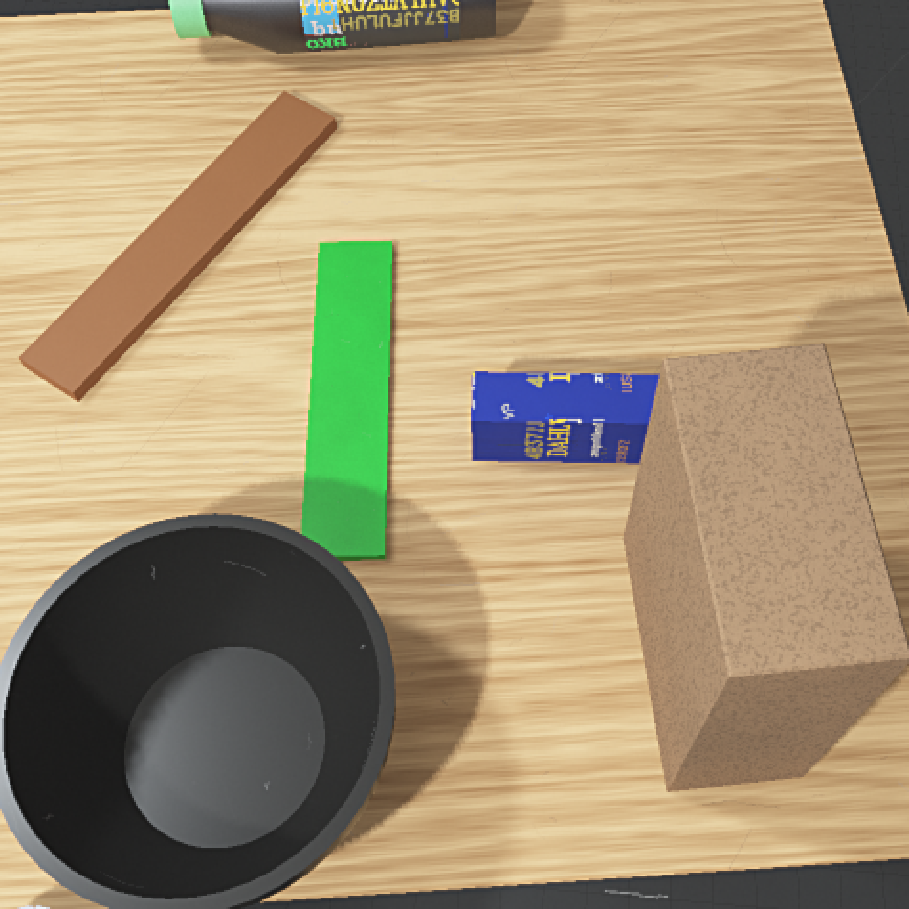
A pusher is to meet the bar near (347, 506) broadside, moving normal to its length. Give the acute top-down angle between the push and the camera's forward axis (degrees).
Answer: 90°.
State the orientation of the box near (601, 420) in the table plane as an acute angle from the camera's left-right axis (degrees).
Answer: 2°.
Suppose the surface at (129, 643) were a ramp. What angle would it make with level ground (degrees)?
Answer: 57°.
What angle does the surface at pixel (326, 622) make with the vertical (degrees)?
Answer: 27°.
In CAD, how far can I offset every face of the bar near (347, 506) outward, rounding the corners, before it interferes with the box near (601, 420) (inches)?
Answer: 1.2 inches.
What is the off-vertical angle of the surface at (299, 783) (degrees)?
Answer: 89°.
